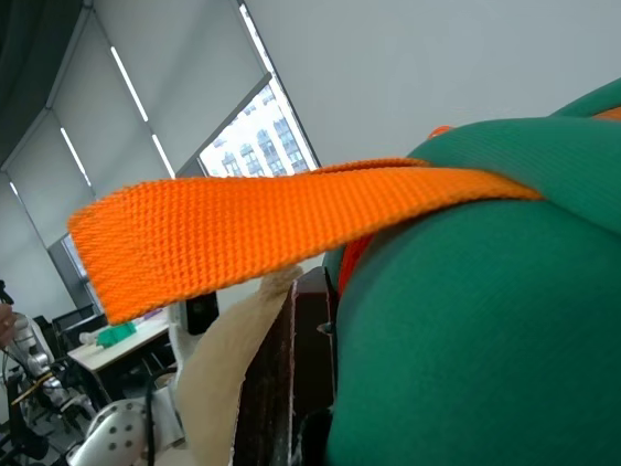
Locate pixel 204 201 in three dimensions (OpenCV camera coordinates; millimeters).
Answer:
(-15, -4, 62)

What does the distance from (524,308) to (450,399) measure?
0.015m

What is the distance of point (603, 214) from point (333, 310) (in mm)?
40

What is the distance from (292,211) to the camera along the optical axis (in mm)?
61

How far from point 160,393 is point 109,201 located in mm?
360

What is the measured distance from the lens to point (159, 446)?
0.368 m

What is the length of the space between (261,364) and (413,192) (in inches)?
1.36

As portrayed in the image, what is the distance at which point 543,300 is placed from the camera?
0.176ft

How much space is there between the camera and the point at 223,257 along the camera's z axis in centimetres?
5.8

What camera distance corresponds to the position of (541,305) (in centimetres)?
5.4

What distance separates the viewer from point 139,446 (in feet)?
1.172

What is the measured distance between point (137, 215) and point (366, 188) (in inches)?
1.29

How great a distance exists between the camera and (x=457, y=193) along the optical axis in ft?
0.199

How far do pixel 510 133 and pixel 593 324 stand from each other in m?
0.028

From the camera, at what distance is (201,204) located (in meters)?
0.061

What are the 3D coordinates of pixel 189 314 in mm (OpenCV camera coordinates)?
(-83, 56, 297)

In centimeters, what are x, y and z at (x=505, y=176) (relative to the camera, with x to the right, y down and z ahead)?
(2.8, -0.8, 6.3)

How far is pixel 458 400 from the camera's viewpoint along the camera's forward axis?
5.4cm
